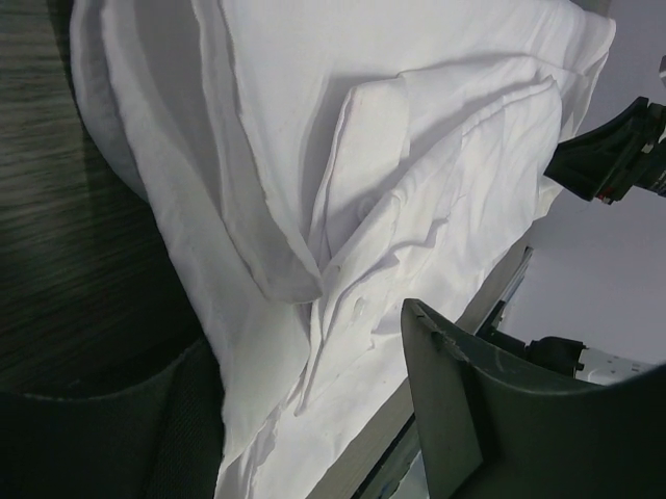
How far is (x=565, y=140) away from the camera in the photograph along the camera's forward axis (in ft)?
1.54

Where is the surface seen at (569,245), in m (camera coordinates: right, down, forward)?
(0.486, -0.012, 0.836)

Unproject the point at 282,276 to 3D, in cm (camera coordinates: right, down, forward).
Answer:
(-1.5, 0.7, 11.9)

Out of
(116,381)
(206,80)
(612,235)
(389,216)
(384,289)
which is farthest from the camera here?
(612,235)

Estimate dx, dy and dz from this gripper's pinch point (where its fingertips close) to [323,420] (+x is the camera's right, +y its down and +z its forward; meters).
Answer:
(-0.002, 0.072, 0.069)

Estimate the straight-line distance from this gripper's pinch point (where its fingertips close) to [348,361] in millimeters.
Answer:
72

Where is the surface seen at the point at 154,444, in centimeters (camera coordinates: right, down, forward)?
(-3.1, 3.4, 7.1)

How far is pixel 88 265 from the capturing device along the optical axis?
0.10 meters

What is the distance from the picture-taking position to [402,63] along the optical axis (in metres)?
0.16

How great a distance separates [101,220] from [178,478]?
0.199 ft

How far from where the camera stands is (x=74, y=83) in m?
0.08

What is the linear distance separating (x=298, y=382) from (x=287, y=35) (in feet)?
0.42

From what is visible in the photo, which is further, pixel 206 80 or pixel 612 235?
pixel 612 235

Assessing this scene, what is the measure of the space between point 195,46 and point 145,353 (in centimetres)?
6.9

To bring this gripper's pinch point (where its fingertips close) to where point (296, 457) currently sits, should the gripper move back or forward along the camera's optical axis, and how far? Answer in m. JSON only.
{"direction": "forward", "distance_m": 0.056}

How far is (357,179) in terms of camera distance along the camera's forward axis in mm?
163

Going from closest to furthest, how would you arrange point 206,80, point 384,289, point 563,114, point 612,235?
point 206,80, point 384,289, point 563,114, point 612,235

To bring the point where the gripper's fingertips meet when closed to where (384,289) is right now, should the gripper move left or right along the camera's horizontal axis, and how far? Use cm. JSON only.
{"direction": "right", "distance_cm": 2.9}

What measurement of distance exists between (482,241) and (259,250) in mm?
283

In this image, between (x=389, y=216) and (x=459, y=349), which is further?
(x=389, y=216)

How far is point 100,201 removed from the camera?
0.10 meters

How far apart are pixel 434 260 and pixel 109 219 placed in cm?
22.2

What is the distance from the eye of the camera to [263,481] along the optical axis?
183 mm

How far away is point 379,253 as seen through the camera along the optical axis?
19.4 cm

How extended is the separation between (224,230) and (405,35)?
0.11 m

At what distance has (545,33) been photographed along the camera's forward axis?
0.29 metres
